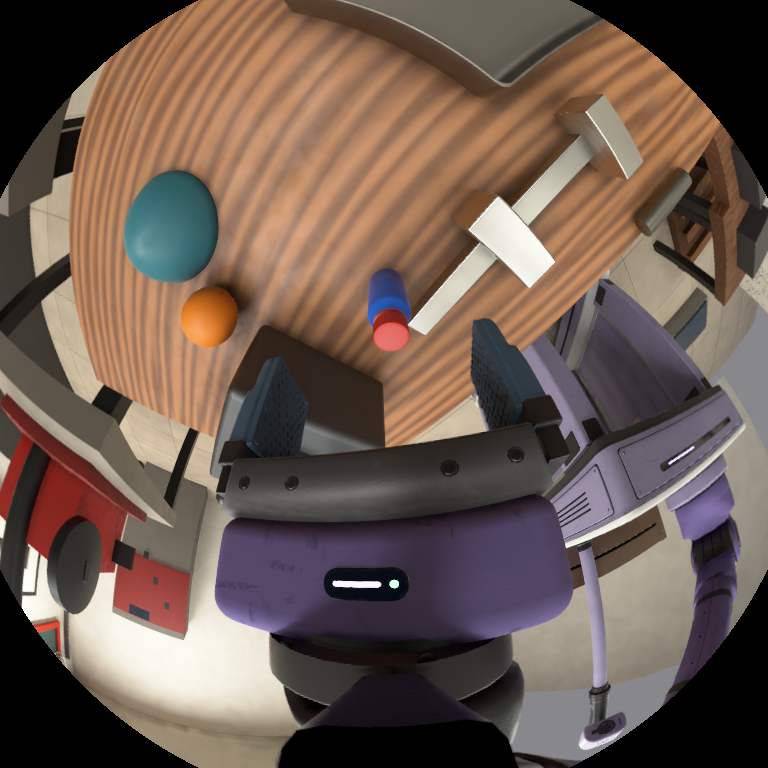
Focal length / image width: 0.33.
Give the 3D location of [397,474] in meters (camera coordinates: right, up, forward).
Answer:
(0.003, -0.023, 0.062)

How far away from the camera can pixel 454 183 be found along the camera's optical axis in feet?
0.509

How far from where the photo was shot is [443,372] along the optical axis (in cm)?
30.8

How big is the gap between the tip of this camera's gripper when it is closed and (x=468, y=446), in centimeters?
7.6

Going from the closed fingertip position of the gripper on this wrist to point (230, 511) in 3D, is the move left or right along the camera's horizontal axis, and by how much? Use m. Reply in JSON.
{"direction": "left", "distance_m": 0.044}

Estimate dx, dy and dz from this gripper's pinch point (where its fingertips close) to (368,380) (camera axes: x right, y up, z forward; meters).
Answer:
(-0.016, -0.006, 0.163)

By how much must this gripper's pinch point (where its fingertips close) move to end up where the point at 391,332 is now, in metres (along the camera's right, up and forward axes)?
(0.007, 0.023, 0.029)

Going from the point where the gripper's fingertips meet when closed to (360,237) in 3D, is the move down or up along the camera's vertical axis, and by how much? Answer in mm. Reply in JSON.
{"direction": "up", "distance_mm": 113}

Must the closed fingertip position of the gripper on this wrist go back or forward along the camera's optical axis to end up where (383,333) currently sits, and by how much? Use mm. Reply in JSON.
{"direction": "forward", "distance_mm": 29}

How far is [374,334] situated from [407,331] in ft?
0.069

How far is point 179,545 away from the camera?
78.54 inches

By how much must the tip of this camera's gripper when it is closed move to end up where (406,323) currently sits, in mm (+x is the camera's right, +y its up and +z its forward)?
(17, 30, 32)

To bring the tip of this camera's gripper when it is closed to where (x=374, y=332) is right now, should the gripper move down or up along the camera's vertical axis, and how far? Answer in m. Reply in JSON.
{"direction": "up", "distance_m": 0.023}

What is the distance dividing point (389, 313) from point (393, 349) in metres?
0.024

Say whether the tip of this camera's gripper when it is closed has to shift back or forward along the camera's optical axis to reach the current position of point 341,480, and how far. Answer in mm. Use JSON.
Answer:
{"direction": "back", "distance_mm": 67}

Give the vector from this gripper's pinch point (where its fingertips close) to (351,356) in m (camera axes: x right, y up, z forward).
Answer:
(-0.034, 0.021, 0.154)

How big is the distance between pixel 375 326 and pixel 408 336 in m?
0.022

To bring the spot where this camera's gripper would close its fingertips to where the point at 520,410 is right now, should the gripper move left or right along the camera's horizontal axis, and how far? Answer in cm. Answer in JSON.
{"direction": "right", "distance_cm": 4.8}

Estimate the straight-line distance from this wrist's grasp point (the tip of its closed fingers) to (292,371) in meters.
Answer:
0.129

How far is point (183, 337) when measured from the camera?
0.812 ft
